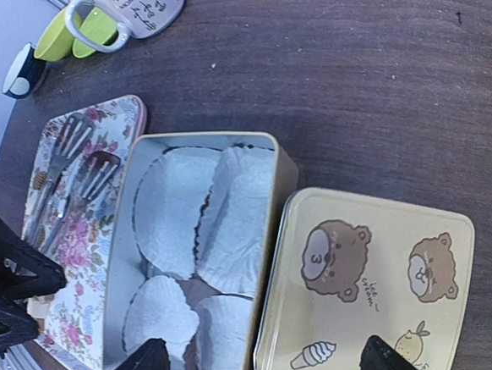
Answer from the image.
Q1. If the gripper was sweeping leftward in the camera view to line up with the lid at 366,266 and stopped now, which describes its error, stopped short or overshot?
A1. overshot

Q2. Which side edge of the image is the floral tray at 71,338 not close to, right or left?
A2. right

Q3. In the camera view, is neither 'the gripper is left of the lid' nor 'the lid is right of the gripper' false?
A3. yes

